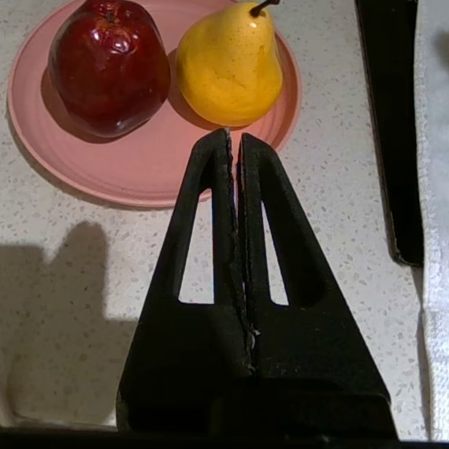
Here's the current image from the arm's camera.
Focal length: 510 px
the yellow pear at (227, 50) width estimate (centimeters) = 5.7
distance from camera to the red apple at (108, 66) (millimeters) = 259
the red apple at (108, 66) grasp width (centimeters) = 6.2
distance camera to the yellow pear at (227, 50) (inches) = 10.8
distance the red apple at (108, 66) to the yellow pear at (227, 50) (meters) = 0.065
